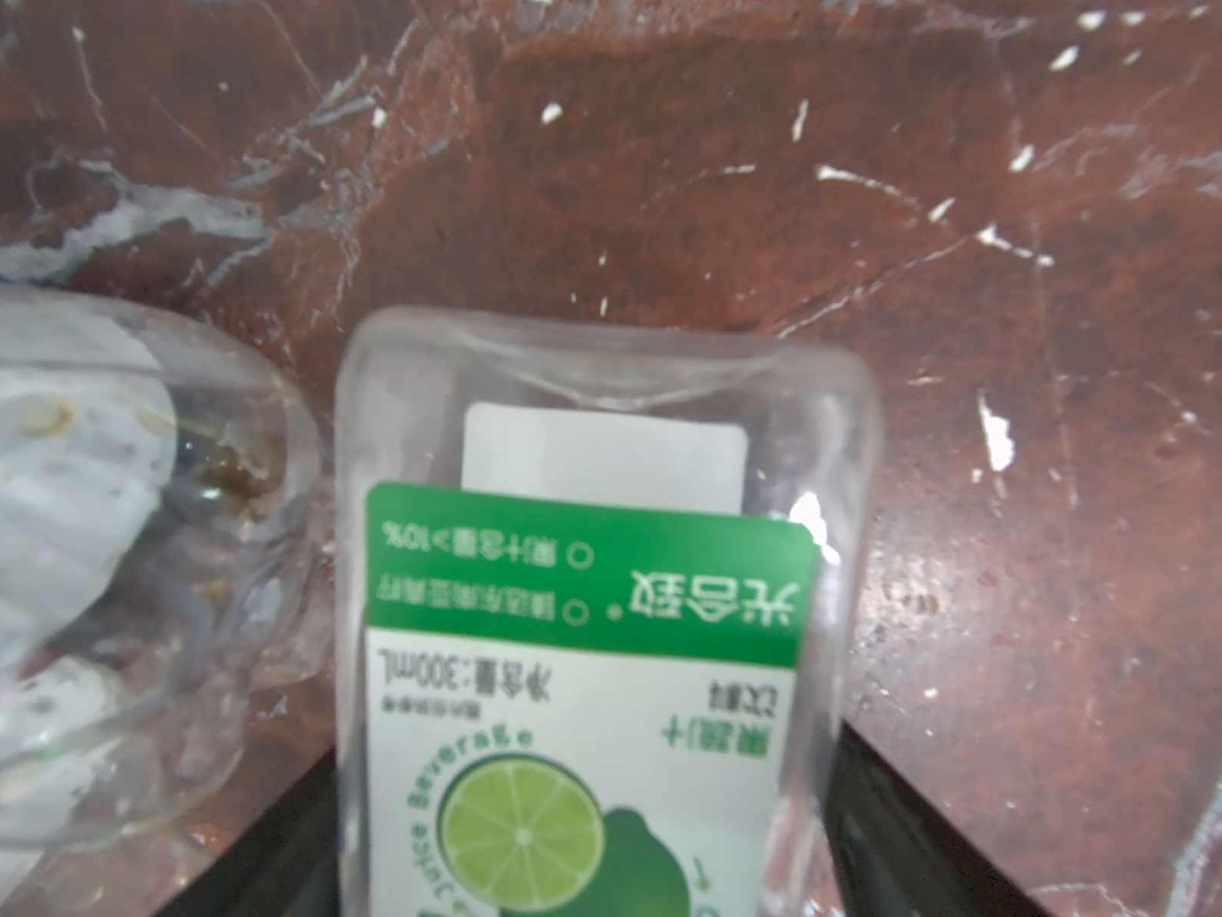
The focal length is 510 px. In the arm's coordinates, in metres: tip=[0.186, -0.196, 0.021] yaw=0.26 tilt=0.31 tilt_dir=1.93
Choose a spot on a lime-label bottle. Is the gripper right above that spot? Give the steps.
Lime-label bottle: at (583, 634)
Where the gripper would land: (598, 745)
Error right in the picture ≈ -0.001 m
Error up in the picture ≈ 0.036 m
Picture right, in the arm's axes = (cos(yaw), sin(yaw)) = (cos(0.26), sin(0.26)) = (0.966, 0.257)
Picture up, in the arm's axes = (-sin(yaw), cos(yaw)) = (-0.257, 0.966)
Move = error right * picture right + error up * picture up = -0.001 * (0.966, 0.257) + 0.036 * (-0.257, 0.966) = (-0.010, 0.035) m
Target = tip + move = (0.186, -0.196) + (-0.010, 0.035) = (0.176, -0.161) m
Length of the move = sqrt((-0.010)^2 + 0.035^2) = 0.036 m
Lined up (within 0.02 m)? 0.036 >= 0.02, so no
